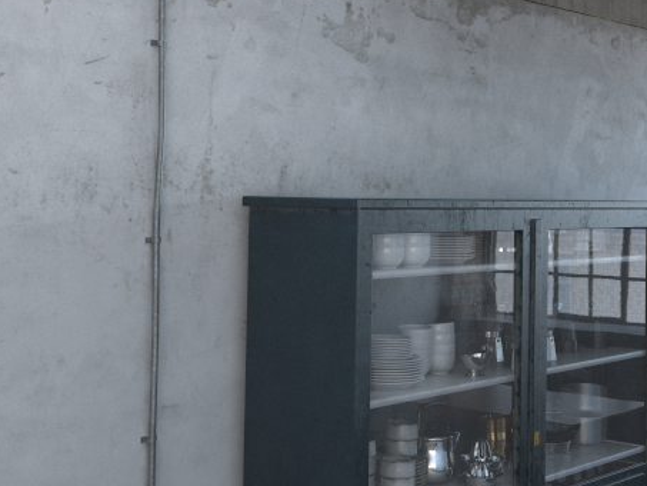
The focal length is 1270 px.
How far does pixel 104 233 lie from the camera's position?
4.42 m

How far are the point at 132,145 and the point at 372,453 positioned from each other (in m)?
1.39

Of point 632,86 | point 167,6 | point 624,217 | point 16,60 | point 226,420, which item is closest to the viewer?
point 16,60

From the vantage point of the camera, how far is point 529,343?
534 cm

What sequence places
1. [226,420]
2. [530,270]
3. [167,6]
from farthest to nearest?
[530,270], [226,420], [167,6]

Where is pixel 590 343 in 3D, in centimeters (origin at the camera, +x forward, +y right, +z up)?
(576, 122, -46)

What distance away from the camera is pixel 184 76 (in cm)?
464

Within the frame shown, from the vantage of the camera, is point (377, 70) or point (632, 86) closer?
point (377, 70)

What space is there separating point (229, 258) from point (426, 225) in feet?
2.48

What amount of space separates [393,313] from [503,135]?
5.88 ft

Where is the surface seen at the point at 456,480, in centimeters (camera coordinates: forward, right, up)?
(503, 52, -93)

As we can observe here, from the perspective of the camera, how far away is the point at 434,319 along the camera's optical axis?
192 inches

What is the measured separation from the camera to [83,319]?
14.3ft

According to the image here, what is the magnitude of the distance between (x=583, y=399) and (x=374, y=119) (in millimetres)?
1593

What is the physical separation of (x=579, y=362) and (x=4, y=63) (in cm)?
291

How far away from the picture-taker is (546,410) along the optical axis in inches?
217

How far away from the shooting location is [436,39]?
226 inches

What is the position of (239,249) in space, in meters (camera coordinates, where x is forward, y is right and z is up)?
(4.89, -0.32, -0.02)

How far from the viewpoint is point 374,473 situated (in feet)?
15.3

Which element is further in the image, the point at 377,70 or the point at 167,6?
the point at 377,70

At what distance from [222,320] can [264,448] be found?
0.50 meters

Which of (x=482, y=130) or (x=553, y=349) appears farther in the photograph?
(x=482, y=130)

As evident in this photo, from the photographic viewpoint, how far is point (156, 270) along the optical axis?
14.9 ft
